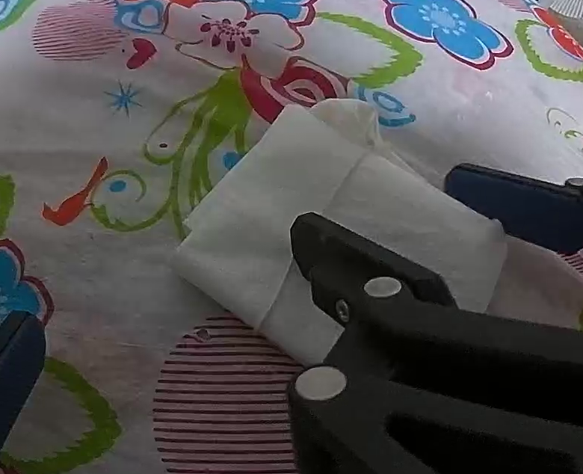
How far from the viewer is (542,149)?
192mm

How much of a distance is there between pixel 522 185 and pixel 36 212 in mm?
158

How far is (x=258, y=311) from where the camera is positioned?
0.404 feet

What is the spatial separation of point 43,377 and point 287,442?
2.75 inches

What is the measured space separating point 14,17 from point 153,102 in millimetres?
117

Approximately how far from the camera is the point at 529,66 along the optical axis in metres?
0.231

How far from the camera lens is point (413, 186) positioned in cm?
13.5

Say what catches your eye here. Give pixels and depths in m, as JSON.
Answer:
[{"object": "folded white cloth bag", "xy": [302, 184], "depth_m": 0.133}, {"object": "flowered tablecloth", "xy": [138, 26], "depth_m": 0.199}]

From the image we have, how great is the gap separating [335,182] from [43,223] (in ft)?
0.313

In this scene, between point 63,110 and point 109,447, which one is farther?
point 63,110

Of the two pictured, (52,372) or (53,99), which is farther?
(53,99)

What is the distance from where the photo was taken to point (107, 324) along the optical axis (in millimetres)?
124

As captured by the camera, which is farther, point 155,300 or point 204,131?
point 204,131

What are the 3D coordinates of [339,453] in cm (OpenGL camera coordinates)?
(0.7, -2.8, -5.4)

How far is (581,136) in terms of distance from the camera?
20.4 cm

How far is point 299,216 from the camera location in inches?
4.68

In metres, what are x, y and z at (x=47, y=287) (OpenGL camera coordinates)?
(-0.074, -0.017, -0.126)

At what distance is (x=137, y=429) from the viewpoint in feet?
0.363
